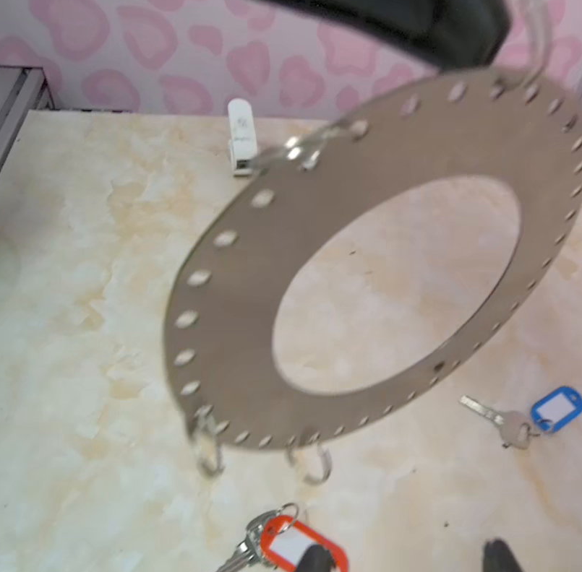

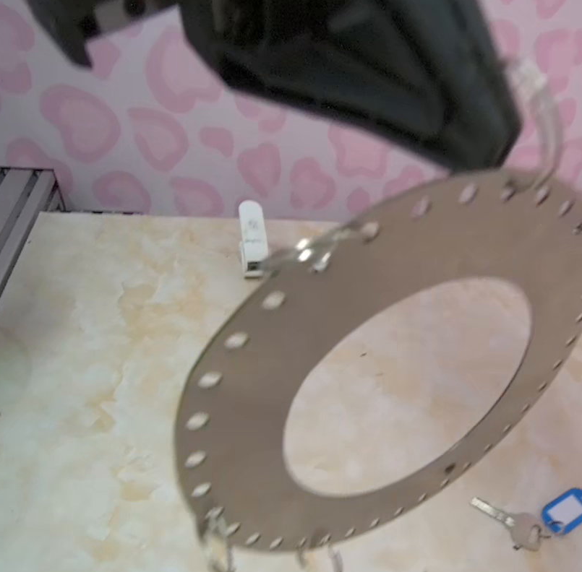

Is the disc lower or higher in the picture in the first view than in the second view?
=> higher
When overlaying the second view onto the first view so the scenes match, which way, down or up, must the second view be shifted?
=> up
